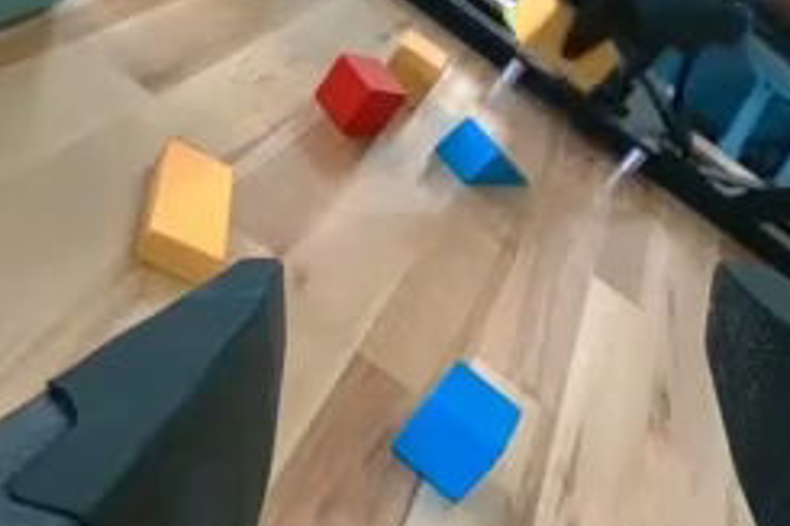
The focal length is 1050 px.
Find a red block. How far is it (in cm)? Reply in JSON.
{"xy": [359, 91], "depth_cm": 53.2}
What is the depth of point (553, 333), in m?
0.496
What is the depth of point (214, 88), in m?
0.494
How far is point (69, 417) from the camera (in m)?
0.070
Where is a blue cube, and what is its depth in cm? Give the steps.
Location: (453, 440)
Opposite edges: (425, 476), (495, 388)
Apparent span = sqrt((495 - 425)**2 + (476 - 388)**2) = 112 px
True span ~ 3.9 cm
Distance from the camera = focal length * true span / apparent span = 1050 * 3.9 / 112 = 36.6 cm
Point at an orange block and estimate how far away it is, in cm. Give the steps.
Location: (188, 221)
Opposite edges: (145, 202), (230, 221)
Apparent span = sqrt((230 - 145)**2 + (221 - 202)**2) = 87 px
True span ~ 3.2 cm
Distance from the camera = focal length * true span / apparent span = 1050 * 3.2 / 87 = 38.6 cm
